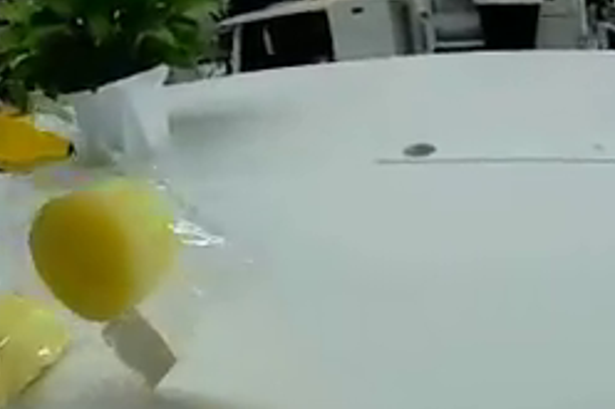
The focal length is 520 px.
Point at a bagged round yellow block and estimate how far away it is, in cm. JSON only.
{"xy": [102, 251], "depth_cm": 24.7}
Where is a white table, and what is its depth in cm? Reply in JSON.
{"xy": [484, 400], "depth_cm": 25.1}
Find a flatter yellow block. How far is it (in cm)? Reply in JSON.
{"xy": [3, 348], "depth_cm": 35.3}
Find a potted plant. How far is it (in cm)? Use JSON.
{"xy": [90, 33], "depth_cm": 67.2}
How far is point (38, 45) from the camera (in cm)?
68.5
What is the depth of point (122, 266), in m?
0.248
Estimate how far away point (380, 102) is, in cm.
76.2
